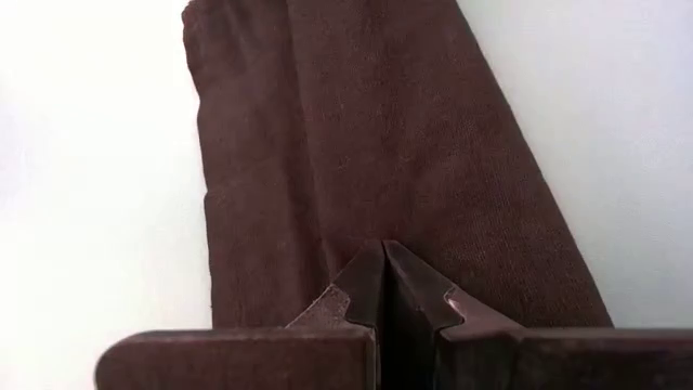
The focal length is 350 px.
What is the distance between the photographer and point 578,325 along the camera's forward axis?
8.9cm

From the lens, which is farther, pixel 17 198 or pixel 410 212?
pixel 17 198

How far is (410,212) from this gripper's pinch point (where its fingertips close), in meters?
0.02

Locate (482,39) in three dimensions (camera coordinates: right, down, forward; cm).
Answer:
(5.0, -6.0, 13.1)

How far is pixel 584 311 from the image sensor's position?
0.294 feet

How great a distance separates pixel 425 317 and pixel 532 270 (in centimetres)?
4.8

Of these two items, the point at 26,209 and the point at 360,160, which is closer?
the point at 360,160

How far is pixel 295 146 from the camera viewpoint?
0.447 ft

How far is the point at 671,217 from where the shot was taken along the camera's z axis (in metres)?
0.10

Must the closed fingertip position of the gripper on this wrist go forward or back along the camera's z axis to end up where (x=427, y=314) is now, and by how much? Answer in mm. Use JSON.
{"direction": "back", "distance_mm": 46}

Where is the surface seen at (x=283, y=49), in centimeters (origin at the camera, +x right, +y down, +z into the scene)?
(-2.8, -6.3, 14.7)

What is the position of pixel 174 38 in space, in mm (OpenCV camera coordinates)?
(-96, -88, 192)

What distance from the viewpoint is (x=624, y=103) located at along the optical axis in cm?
10.9

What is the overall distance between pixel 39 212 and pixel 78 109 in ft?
0.20

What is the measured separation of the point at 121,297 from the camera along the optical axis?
5.98 inches

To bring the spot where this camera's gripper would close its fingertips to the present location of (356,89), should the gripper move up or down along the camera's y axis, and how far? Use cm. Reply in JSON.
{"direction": "up", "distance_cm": 5.8}

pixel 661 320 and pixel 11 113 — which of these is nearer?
pixel 661 320

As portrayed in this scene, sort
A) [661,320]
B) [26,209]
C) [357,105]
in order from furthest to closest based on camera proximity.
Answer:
[26,209]
[357,105]
[661,320]

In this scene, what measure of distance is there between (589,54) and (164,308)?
0.607ft

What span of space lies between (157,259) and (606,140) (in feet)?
0.57

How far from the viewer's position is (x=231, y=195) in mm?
141

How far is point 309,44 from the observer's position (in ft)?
0.45

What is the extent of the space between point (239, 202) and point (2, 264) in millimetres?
148

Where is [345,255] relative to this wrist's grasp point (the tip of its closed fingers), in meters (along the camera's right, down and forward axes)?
(-0.011, 0.000, 0.007)

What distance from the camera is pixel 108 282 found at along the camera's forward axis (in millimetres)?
157

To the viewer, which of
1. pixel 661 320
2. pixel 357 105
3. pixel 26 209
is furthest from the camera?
pixel 26 209

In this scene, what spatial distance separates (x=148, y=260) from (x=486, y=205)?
0.14 metres
